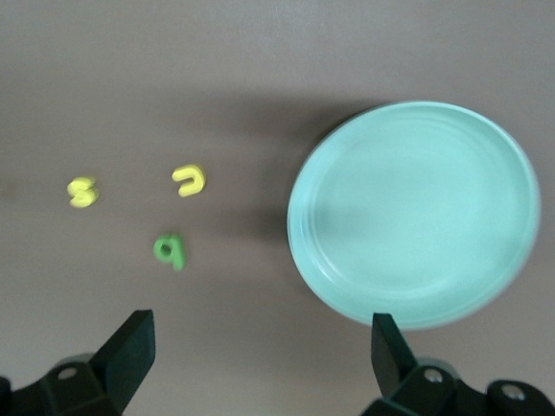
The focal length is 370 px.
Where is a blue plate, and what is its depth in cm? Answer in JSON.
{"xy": [415, 202], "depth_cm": 31.3}
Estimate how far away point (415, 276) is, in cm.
33.4
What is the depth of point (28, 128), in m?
0.316
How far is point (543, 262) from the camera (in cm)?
32.8
